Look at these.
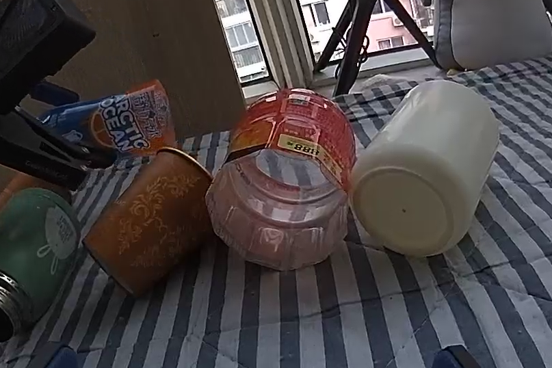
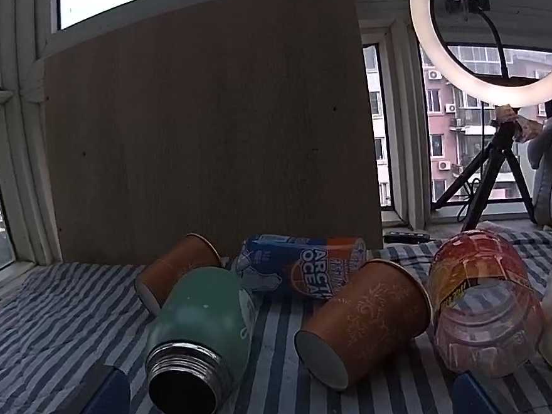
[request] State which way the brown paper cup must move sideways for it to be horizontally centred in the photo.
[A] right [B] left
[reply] [B]
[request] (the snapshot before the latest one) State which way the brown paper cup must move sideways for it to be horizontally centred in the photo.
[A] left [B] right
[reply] [B]
